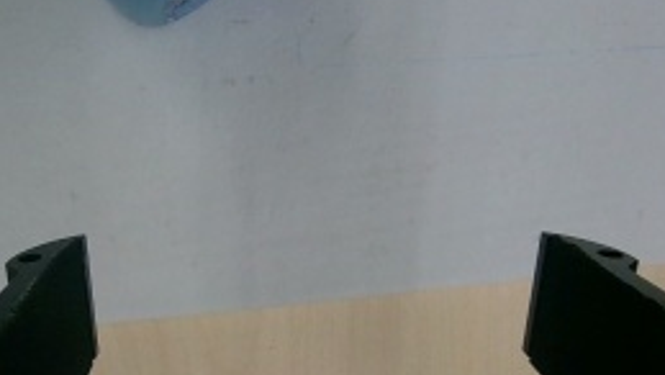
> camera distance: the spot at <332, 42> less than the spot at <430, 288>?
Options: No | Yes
Yes
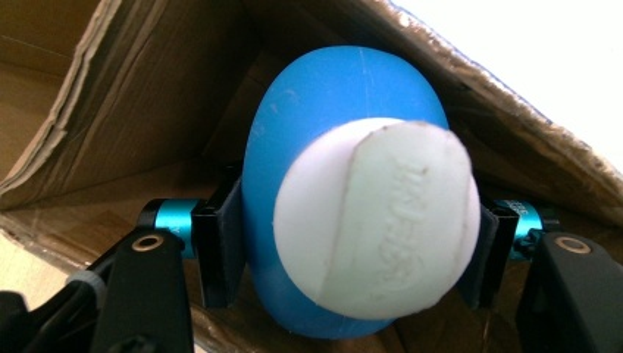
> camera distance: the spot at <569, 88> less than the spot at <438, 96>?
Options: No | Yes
No
